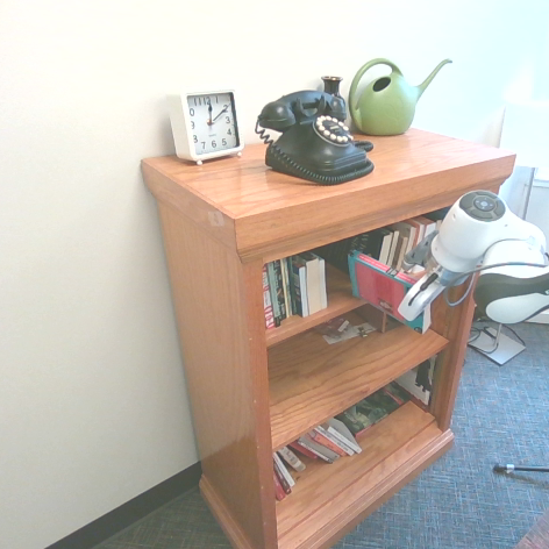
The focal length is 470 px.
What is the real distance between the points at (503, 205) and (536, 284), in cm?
13.8
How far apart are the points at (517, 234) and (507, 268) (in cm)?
6.3
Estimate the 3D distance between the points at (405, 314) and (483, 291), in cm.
19.0
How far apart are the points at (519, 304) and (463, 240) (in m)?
0.130
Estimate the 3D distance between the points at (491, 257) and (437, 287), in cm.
13.0
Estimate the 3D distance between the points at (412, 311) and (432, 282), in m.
0.066
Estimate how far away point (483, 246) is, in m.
0.751
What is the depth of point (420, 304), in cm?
83.5
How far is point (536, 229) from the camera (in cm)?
76.2
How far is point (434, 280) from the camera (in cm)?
83.6
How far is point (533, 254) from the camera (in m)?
0.731
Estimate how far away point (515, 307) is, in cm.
69.8
